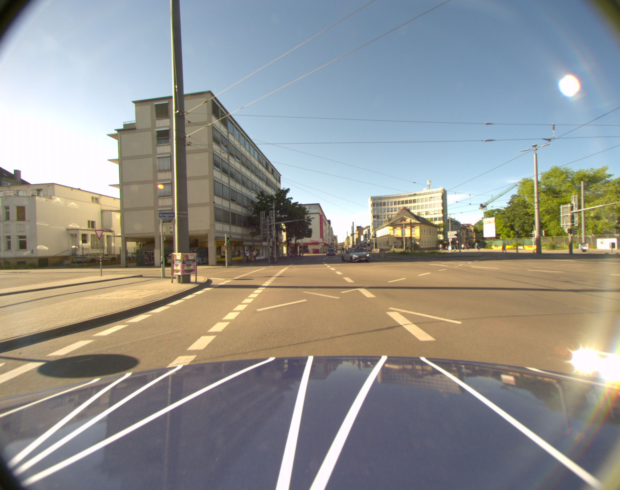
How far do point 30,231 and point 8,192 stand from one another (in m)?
8.71

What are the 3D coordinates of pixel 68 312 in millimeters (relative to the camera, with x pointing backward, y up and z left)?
(-5521, -1650, 6158)

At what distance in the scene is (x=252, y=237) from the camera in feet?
115

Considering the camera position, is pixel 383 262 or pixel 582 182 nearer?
pixel 383 262

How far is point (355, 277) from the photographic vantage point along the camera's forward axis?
11.9 metres

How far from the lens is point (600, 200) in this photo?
4836cm

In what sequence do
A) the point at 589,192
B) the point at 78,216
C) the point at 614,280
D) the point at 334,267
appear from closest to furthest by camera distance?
the point at 614,280 → the point at 334,267 → the point at 78,216 → the point at 589,192

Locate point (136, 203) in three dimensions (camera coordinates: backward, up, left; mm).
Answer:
(-25698, 5220, 20565)

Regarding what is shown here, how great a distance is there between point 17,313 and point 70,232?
3678 centimetres

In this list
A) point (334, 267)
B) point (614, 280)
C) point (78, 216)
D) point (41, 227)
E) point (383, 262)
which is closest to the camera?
point (614, 280)

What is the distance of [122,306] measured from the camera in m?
5.88

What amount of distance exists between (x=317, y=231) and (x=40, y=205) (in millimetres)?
55458

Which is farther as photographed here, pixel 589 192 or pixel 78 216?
pixel 589 192

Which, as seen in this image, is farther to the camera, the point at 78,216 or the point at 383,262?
the point at 78,216

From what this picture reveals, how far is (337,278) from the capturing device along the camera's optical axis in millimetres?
11629

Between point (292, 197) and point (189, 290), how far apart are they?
27.1 m

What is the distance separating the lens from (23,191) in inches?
1212

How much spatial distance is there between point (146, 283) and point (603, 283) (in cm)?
2035

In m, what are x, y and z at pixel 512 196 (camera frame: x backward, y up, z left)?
(-69.75, 16.44, -64.50)

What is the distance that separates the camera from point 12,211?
90.3ft

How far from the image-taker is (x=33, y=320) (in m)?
4.95

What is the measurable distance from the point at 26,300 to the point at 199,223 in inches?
699

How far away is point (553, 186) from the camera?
200 feet
